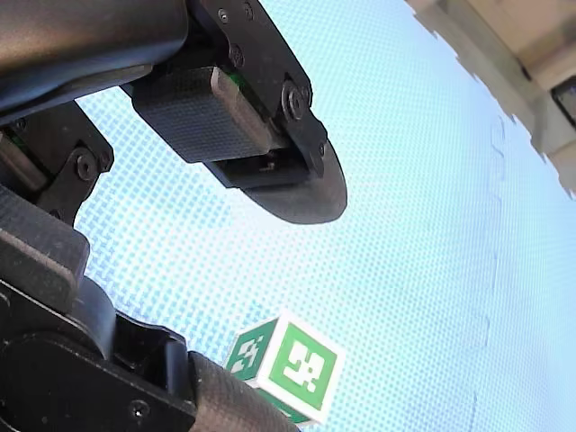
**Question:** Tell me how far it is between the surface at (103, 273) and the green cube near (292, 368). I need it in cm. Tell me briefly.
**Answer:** Estimated: 7.9 centimetres.

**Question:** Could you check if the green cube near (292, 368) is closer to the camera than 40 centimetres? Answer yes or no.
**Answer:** yes

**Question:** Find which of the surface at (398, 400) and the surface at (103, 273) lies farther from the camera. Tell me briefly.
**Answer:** The surface at (398, 400) lies farther out.

